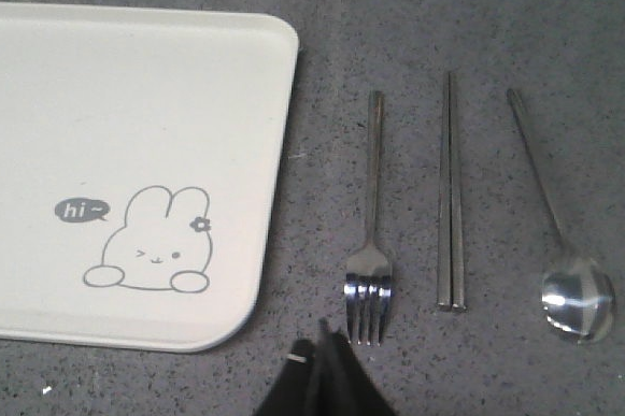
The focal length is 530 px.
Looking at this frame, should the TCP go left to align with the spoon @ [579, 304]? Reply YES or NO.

NO

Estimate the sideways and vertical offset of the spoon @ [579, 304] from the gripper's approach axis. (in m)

0.132 meters right, 0.059 meters down

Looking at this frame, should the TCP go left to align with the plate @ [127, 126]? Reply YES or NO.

YES

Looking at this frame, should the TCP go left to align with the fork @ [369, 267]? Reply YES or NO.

NO

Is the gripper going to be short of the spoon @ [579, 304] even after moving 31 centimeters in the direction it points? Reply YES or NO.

NO

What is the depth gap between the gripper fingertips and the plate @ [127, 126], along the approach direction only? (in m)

about 0.253 meters

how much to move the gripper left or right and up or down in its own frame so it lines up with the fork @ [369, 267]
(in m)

0.027 meters right, 0.046 meters down

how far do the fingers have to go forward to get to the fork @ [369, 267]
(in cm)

about 16.2 centimeters

